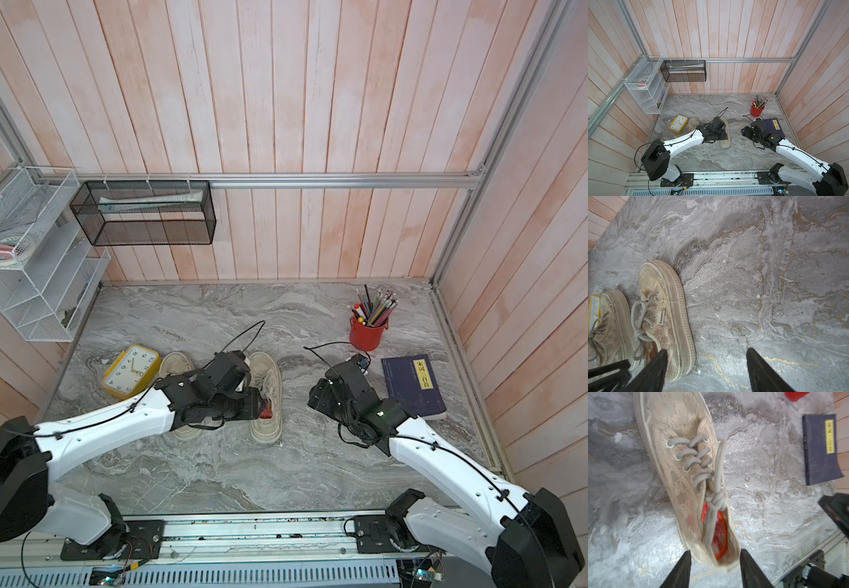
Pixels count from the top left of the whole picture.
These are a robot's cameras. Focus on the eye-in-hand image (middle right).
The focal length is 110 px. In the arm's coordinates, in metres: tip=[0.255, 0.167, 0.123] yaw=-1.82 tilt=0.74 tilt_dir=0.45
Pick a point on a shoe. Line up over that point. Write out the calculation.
Shoe: pixel (662, 314)
Where the gripper would land: (740, 328)
Gap right in the picture ~ -0.134 m
Gap up in the picture ~ 0.019 m
Picture right, in the arm's axes = (cos(yaw), sin(yaw)) = (cos(-1.82), sin(-1.82)) = (-0.247, -0.969)
Picture up, in the arm's axes = (-sin(yaw), cos(yaw)) = (0.969, -0.247)
Move = gap right * picture right + gap up * picture up = -0.134 * (-0.247, -0.969) + 0.019 * (0.969, -0.247) = (0.052, 0.125) m
Target = tip + move = (0.255, 0.167) + (0.052, 0.125) = (0.307, 0.292) m
Distance to move = sqrt(0.052**2 + 0.125**2) = 0.135 m
Lined up before moving (within 0.02 m)? 0.135 >= 0.02, so no
